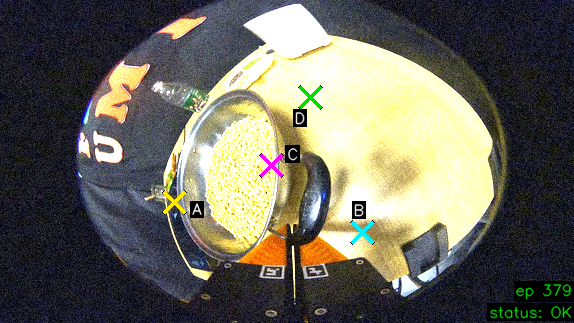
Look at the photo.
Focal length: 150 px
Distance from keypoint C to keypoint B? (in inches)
5.5 inches.
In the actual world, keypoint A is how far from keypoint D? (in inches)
19.0 inches.
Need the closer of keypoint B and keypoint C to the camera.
Keypoint B.
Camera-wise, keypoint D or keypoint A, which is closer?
Keypoint D.
